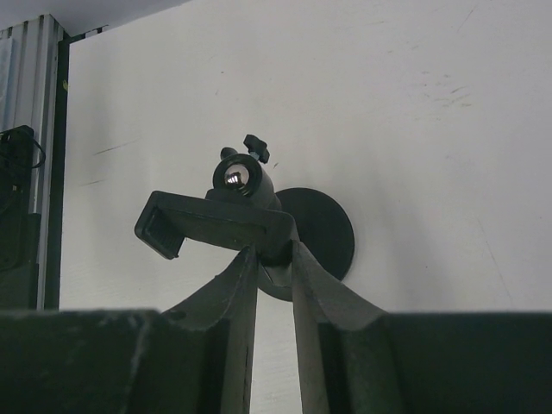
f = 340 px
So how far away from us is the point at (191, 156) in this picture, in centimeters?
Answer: 39.5
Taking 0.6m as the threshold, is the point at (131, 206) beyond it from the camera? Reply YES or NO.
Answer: NO
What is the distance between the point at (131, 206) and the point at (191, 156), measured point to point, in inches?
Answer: 3.6
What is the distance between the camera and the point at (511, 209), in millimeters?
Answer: 305
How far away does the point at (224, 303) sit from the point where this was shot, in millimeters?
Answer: 84
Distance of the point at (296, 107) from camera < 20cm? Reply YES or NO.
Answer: NO
